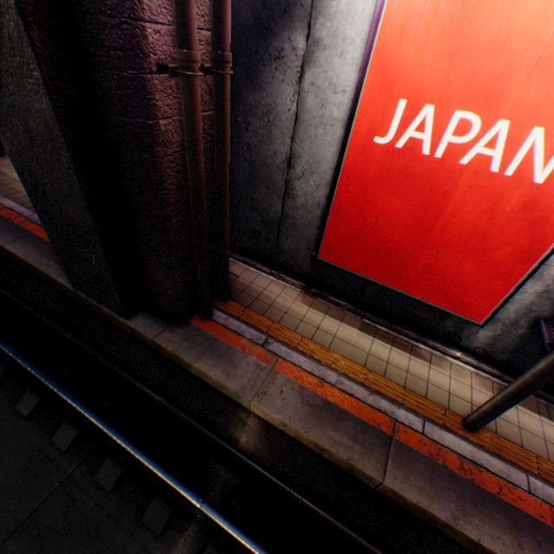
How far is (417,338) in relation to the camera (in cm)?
530

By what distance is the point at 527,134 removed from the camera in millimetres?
2738

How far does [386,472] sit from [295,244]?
3.96 metres

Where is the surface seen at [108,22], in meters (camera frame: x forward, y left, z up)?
(2.47, 1.50, 2.27)

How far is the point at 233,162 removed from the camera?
535 centimetres

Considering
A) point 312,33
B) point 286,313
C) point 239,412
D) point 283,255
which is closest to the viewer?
point 312,33

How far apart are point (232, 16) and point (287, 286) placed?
461 centimetres

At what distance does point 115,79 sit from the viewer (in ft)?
9.02

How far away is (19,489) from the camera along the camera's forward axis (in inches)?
158

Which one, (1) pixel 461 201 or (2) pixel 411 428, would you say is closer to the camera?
(1) pixel 461 201

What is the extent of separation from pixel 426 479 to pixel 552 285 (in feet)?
10.5

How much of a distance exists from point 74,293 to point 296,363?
4.58 metres

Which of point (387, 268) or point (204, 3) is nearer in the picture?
point (204, 3)

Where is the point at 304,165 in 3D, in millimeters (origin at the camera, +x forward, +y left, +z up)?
(4699, -463, 1887)

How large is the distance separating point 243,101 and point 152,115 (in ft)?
7.17

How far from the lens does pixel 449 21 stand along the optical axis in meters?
2.59

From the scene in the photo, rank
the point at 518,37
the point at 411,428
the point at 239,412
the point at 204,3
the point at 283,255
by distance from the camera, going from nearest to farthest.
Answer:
the point at 518,37 < the point at 204,3 < the point at 411,428 < the point at 239,412 < the point at 283,255

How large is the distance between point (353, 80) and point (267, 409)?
15.7ft

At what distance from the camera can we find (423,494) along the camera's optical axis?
3.51 meters

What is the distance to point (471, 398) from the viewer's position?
15.1 feet

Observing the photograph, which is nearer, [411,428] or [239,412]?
[411,428]

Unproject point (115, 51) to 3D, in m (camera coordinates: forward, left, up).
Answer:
(2.60, 1.51, 2.11)

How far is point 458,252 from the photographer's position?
3.63 m
